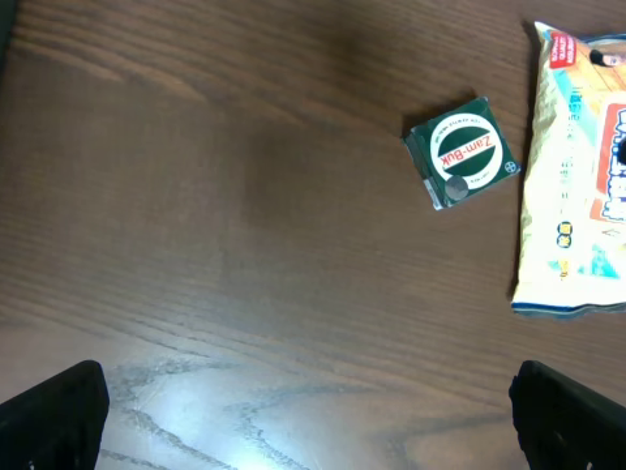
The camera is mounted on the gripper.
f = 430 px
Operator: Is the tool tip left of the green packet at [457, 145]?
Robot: Yes.
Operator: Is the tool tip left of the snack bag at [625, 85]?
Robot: Yes.
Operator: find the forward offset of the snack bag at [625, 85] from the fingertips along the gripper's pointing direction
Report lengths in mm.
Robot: 236 millimeters.
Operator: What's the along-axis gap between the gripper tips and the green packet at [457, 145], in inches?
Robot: 9.2 inches.
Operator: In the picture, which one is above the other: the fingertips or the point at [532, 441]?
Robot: The fingertips.
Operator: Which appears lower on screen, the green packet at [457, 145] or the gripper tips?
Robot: The gripper tips.
